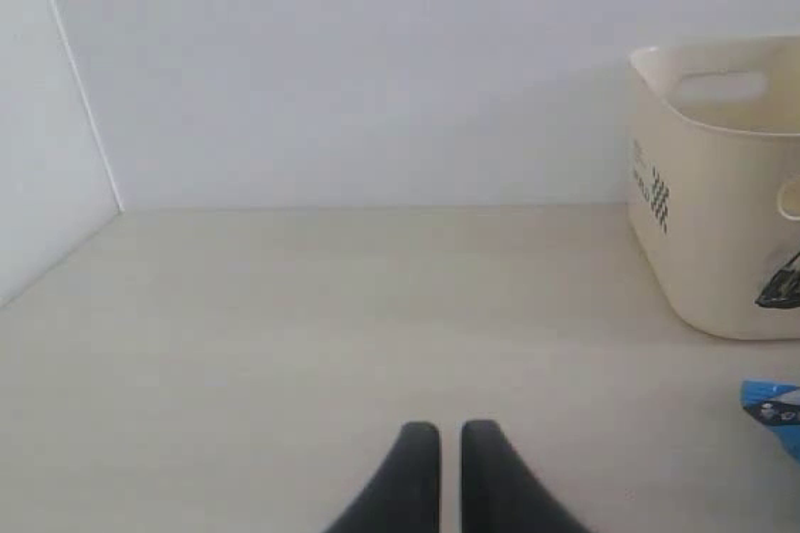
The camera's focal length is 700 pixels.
Question: Quick sanity check: is the circle bin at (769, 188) closer than 200 mm to the end effector tips?
A: Yes
B: No
Answer: B

